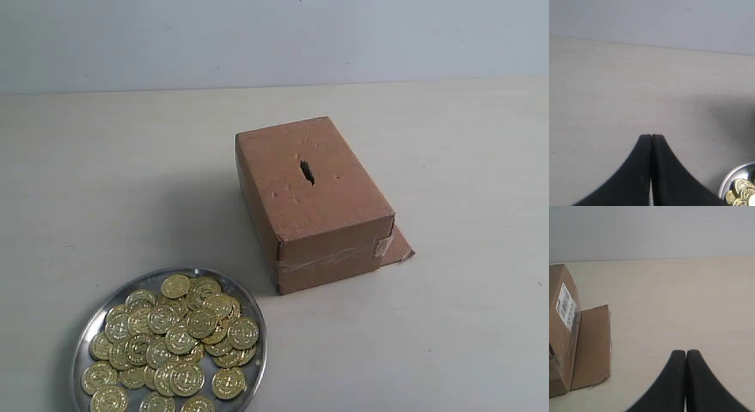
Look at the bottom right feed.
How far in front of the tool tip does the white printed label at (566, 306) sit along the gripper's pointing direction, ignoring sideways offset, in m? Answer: 0.240 m.
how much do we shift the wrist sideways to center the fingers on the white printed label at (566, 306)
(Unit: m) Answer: Left 0.174 m.
